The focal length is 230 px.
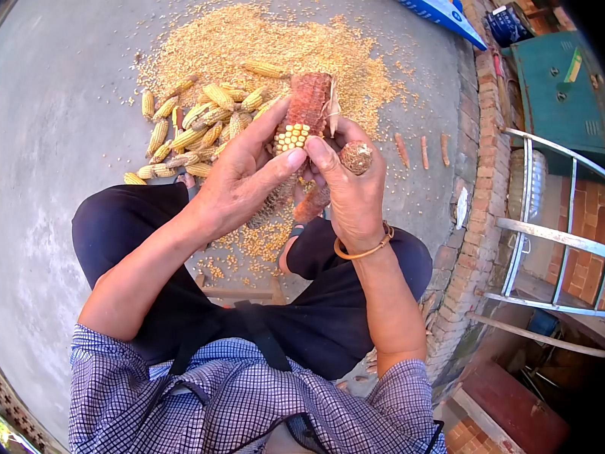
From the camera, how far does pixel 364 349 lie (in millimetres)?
385

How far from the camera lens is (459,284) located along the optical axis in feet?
3.102

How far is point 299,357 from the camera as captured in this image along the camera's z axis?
1.189 ft

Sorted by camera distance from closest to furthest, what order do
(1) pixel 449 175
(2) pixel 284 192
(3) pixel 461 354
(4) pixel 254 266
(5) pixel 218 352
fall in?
(2) pixel 284 192 < (5) pixel 218 352 < (4) pixel 254 266 < (1) pixel 449 175 < (3) pixel 461 354

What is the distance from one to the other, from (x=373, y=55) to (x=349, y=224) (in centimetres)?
88.1

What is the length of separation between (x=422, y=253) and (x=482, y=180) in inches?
37.66

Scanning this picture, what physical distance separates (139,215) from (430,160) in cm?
97.6

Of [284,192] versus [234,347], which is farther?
[234,347]

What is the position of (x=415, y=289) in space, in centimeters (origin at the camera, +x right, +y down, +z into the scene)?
(17.9, 9.7, 32.6)

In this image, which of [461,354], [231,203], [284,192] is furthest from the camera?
[461,354]

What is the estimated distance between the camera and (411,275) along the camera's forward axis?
0.320 m

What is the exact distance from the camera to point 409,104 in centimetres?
77.4

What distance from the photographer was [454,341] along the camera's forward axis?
0.993 meters

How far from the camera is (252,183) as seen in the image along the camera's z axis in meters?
0.180

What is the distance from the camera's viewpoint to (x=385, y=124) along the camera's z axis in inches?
30.07

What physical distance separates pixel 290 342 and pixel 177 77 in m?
0.796

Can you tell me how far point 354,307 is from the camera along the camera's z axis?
1.197ft

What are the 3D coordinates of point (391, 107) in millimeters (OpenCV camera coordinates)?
(347, -448, 757)

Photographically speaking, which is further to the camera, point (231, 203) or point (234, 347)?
point (234, 347)

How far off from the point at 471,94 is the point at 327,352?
4.428 ft

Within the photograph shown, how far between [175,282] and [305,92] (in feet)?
1.192

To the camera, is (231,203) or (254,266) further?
(254,266)

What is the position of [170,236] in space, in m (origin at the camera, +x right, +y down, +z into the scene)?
(-0.117, 0.009, 0.184)
